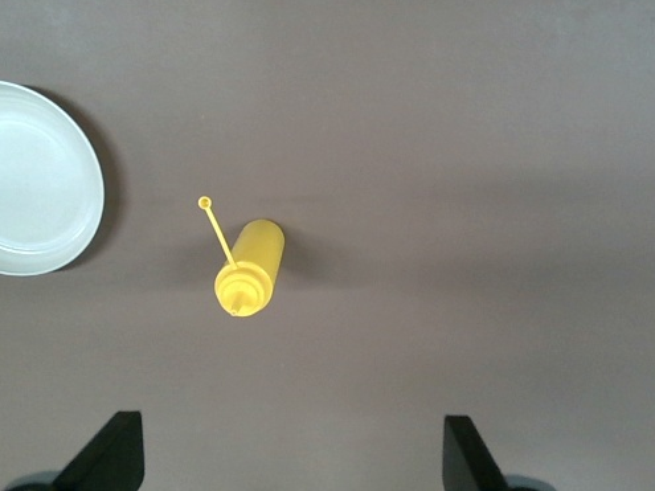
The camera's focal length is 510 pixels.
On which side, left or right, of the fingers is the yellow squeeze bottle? left
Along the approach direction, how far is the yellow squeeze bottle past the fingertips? 9.7 in
